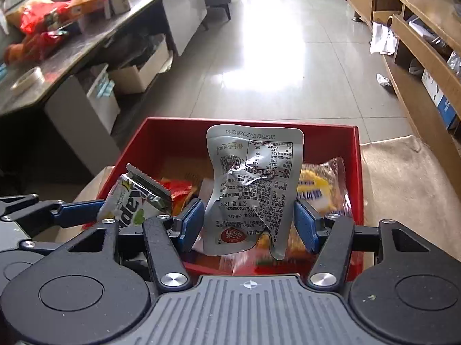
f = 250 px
Would you mind estimating how wide the silver pouch at pixel x=254, y=185 is?
Answer:
The true width of the silver pouch at pixel x=254, y=185 is 0.047 meters.
The silver pouch at pixel x=254, y=185 length?
Answer:
The longest side of the silver pouch at pixel x=254, y=185 is approximately 0.072 meters.
Measure the red box at pixel x=169, y=134 to the silver pouch at pixel x=254, y=185, straight line.
Answer:
The estimated distance from the silver pouch at pixel x=254, y=185 to the red box at pixel x=169, y=134 is 0.237 meters.
What distance is the cluttered dark-topped counter at pixel x=64, y=53 from the camera at?
Answer:
The photo places the cluttered dark-topped counter at pixel x=64, y=53 at a depth of 0.502 meters.
